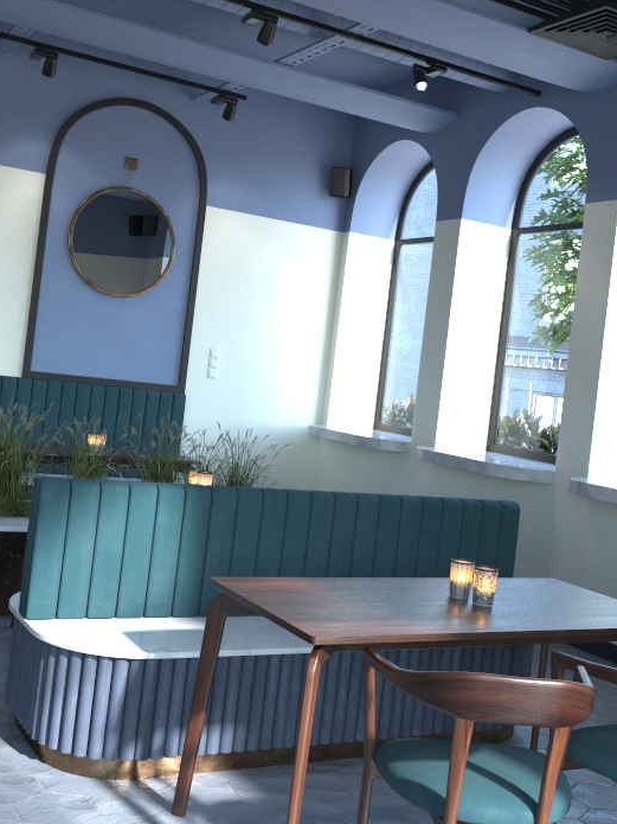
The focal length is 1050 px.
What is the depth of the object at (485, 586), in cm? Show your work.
Edges: (487, 566), (481, 607)
Real size ≈ 13.3 cm
Apparent size = sqrt((487 - 481)^2 + (607 - 566)^2) = 41 px
Distance = focal length * real size / apparent size = 1050 * 13.3 / 41 = 340.6 cm
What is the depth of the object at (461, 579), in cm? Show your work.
Edges: (463, 559), (457, 599)
Real size ≈ 13.6 cm
Apparent size = sqrt((463 - 457)^2 + (599 - 559)^2) = 40 px
Distance = focal length * real size / apparent size = 1050 * 13.6 / 40 = 357.0 cm
